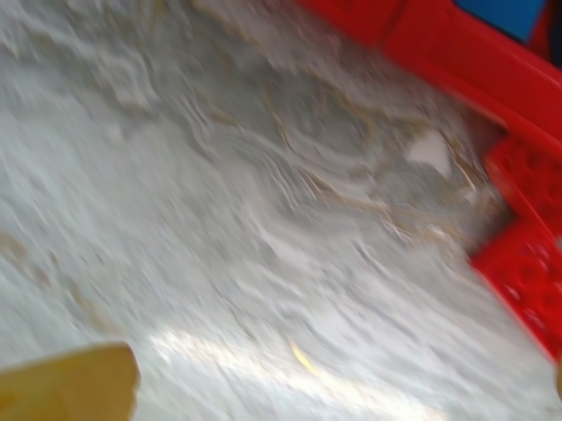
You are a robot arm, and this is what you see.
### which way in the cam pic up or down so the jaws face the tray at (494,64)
up

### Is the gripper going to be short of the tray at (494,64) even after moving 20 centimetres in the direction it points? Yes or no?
no

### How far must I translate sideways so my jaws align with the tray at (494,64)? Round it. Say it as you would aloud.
five centimetres right

